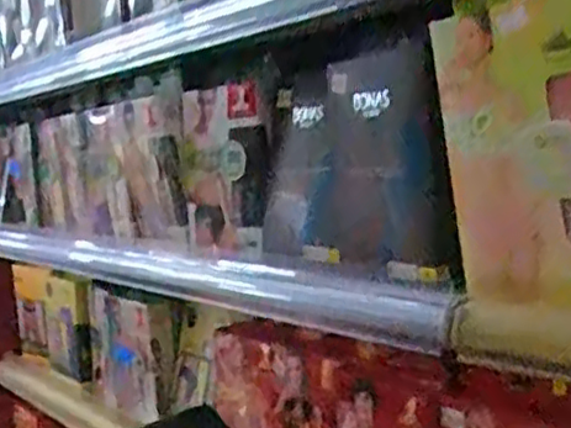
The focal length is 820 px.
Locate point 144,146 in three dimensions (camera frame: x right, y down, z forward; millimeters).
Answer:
(-165, -80, 971)

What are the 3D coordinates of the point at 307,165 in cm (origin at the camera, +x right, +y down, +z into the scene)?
(2.1, -4.6, 78.3)

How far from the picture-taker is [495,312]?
0.543 metres

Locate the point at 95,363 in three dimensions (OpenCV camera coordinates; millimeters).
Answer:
(-298, 234, 1285)

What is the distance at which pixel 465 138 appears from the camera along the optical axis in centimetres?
54.0

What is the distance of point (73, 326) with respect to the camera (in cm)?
133.9

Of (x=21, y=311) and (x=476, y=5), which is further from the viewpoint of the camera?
(x=21, y=311)

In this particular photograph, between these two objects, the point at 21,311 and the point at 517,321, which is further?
the point at 21,311

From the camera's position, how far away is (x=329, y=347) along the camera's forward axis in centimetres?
77.1

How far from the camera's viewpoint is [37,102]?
1.400 metres

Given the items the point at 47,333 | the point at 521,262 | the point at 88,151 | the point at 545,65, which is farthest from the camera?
the point at 47,333

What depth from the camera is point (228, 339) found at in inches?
36.61

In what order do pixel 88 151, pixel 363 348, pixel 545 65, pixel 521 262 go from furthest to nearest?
1. pixel 88 151
2. pixel 363 348
3. pixel 521 262
4. pixel 545 65

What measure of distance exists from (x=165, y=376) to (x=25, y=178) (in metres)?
0.575

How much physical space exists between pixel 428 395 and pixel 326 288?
13.5 cm

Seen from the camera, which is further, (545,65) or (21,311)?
(21,311)

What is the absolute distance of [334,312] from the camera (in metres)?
0.701

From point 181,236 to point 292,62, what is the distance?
0.872 feet

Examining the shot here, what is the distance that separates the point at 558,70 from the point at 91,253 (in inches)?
34.80

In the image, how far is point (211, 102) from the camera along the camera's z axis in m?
0.889

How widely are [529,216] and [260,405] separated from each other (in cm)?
44.1

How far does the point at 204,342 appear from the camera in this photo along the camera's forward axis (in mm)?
1029
